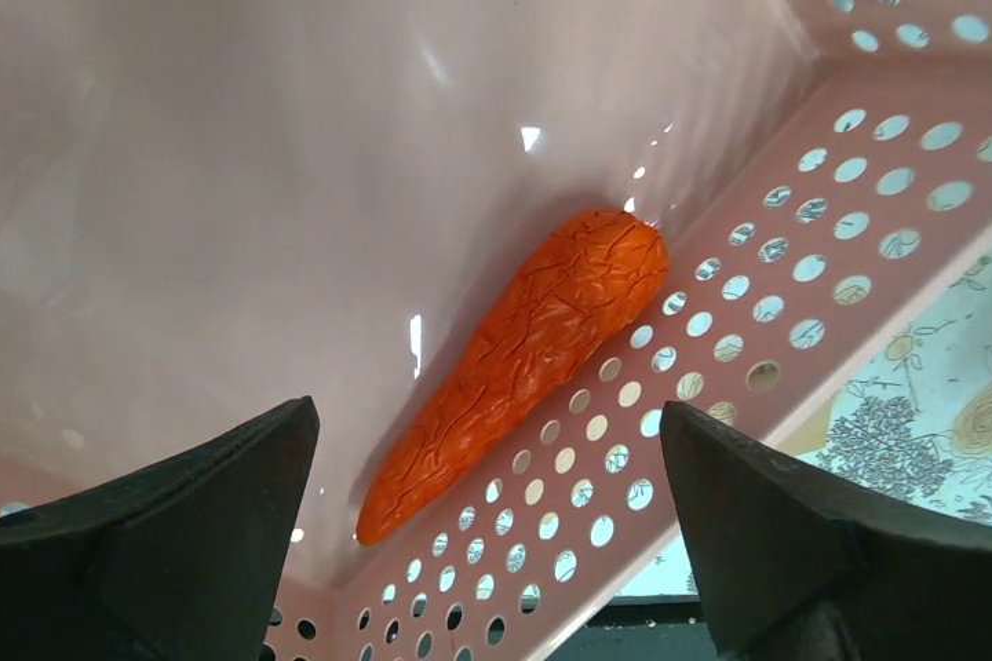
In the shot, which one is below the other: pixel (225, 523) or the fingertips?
Pixel (225, 523) appears below the fingertips in the shot.

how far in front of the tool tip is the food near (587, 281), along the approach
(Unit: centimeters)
The forward distance from the fingertips along the gripper's pointing direction to the food near (587, 281) is 3.9 cm.

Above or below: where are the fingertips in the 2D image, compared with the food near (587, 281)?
The fingertips appear below the food near (587, 281) in the 2D image.

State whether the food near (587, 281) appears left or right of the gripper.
Measured against the claw, the food near (587, 281) lies right.

